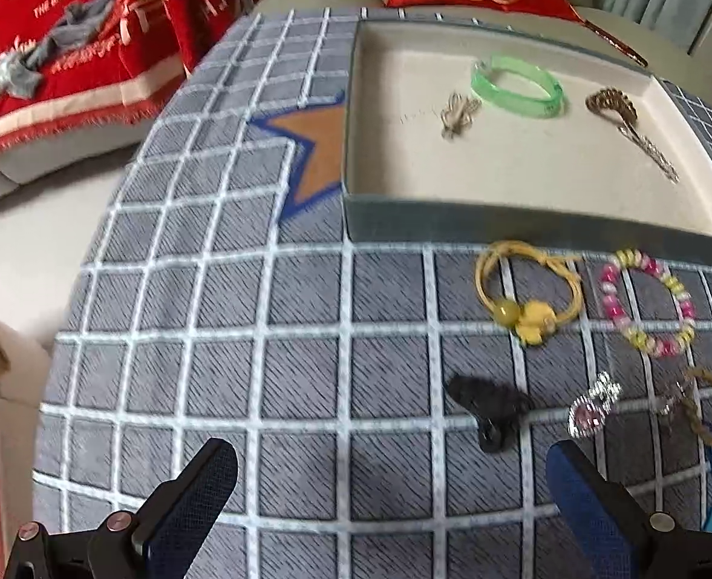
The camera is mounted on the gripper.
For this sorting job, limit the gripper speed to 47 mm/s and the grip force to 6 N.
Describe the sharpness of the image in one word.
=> Soft
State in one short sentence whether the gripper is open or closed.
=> The gripper is open.
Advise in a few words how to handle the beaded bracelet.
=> Grip gently, avoid stretching it.
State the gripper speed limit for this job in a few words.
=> 47 mm/s
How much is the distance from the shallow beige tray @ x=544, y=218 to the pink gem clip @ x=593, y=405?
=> ~0.090 metres
